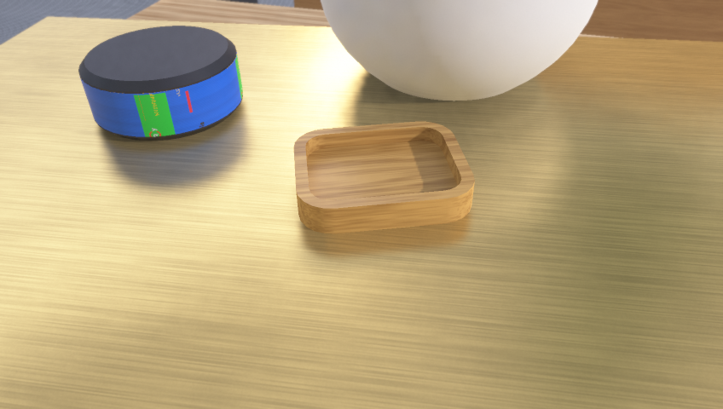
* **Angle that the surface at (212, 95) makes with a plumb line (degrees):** 0
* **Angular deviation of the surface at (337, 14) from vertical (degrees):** 11
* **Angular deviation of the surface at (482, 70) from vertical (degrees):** 27
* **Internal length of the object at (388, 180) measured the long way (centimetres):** 7
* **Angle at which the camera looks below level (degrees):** 37
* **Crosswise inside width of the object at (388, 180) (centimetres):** 6
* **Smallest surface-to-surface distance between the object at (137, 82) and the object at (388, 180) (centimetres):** 6
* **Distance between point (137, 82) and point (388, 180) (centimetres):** 14
